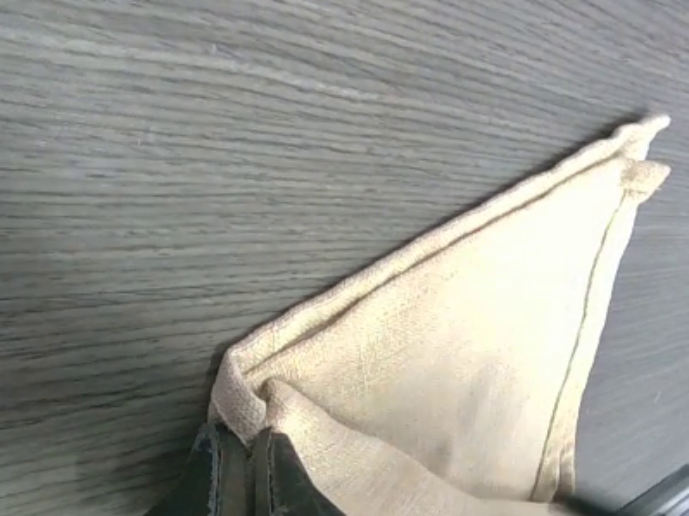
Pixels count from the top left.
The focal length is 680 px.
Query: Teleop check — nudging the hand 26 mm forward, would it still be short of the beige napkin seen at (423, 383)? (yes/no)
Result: Yes
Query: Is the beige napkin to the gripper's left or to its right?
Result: Right
